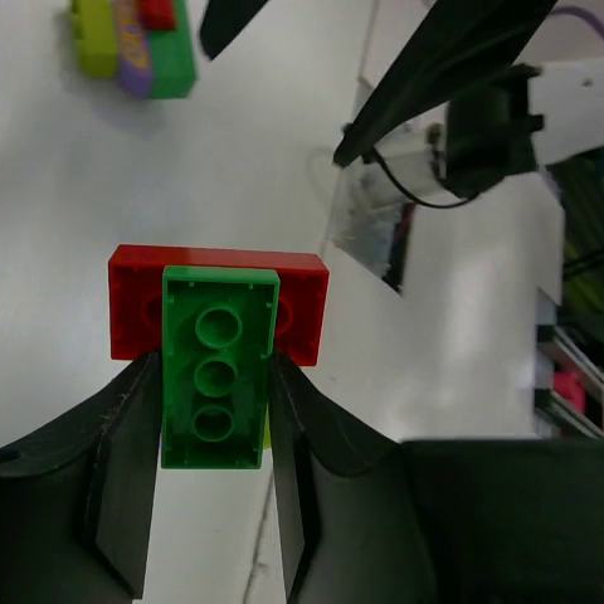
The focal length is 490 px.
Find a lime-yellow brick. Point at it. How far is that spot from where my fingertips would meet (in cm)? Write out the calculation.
Where the fingertips would meet: at (215, 364), depth ≈ 14.9 cm
Lime-yellow brick: at (97, 55), depth ≈ 29.9 cm
Ahead = object depth − fingertip depth = 29.9 − 14.9 = 15.0 cm
Right of the fingertips ≈ -7.9 cm
Down from the fingertips ≈ -16.9 cm
Total distance = √(ahead² + right² + down²) = √(15.0² + (-7.9)² + (-16.9)²) = 23.9 cm
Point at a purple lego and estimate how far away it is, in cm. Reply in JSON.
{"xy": [136, 76], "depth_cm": 30.7}
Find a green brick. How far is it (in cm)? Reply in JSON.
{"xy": [220, 311], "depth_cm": 13.6}
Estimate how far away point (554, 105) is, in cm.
36.5
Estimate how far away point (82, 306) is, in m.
0.305
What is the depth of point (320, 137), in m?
0.479
